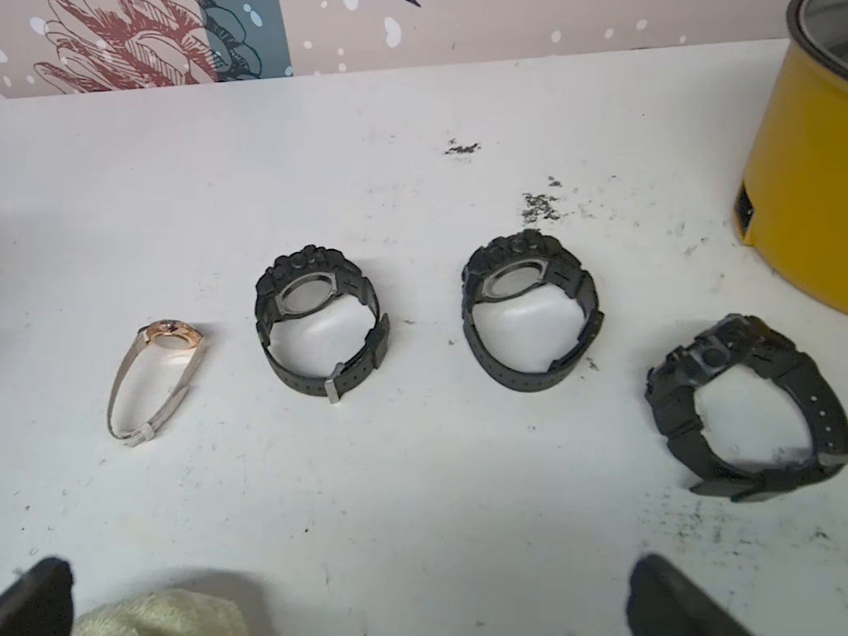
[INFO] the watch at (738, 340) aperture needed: 77 millimetres.
